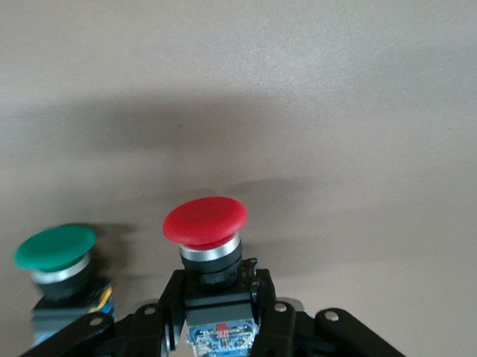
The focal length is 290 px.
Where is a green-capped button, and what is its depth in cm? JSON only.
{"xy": [57, 248], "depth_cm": 16.0}
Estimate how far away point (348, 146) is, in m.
0.17
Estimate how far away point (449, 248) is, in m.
0.19
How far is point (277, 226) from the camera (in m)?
0.18
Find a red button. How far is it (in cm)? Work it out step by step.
Pixel: (204, 223)
Edge pixels: (163, 232), (246, 215)
Size in the image = sqrt((246 - 163)^2 + (232 - 215)^2) = 85 px
Physical size: about 3.9 cm
Depth = focal length * physical size / size in the image = 290 * 3.9 / 85 = 13.3 cm
